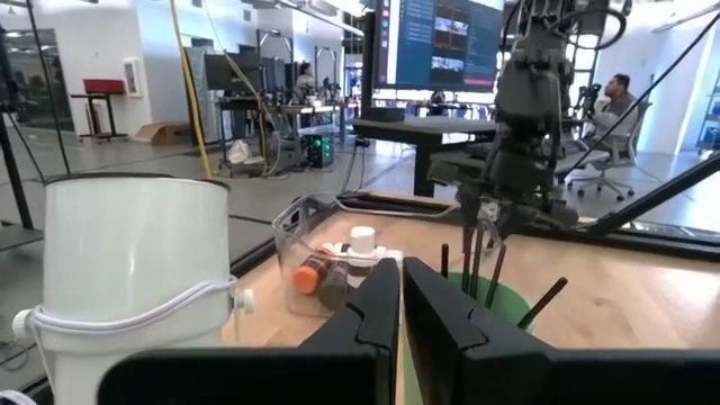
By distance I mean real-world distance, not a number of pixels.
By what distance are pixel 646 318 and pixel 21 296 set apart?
100.18 inches

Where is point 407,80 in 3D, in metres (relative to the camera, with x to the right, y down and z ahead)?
(0.157, -0.440, 1.272)

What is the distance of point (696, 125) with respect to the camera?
4424mm

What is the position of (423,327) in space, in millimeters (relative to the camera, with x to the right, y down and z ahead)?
(14, 27, 81)

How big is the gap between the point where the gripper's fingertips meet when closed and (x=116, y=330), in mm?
159

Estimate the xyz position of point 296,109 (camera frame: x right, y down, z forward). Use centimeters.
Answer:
(-83.1, -120.5, 455.1)

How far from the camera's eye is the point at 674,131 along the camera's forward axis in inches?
180.17

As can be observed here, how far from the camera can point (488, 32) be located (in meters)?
1.472

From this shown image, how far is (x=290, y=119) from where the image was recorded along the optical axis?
476.1 centimetres

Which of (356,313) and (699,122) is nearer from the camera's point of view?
(356,313)

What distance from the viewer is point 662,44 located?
443.9cm

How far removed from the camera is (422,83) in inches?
52.01

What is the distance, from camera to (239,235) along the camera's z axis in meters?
2.770

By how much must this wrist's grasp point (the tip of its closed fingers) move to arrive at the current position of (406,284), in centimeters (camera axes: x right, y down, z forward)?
(0.1, 0.1, -1.5)

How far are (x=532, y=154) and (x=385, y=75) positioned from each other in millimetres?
913

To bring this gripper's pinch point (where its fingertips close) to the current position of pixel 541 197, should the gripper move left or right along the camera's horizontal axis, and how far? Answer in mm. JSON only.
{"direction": "right", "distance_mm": 190}

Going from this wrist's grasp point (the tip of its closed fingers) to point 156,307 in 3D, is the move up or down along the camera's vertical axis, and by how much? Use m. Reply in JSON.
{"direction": "down", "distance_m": 0.033}

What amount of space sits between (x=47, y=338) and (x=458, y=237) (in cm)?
59.0

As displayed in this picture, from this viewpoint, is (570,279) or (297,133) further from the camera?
(297,133)

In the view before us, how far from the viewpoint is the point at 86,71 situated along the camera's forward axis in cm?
463.7

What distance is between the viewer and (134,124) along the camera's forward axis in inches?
194.75

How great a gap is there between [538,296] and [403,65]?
0.969 meters

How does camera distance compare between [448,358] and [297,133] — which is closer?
[448,358]

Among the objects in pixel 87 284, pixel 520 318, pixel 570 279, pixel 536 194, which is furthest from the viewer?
pixel 570 279

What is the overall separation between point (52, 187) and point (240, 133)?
190.98 inches

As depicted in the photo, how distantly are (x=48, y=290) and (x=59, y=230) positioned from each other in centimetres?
3.4

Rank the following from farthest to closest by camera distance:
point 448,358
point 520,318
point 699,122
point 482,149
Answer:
point 699,122
point 482,149
point 520,318
point 448,358
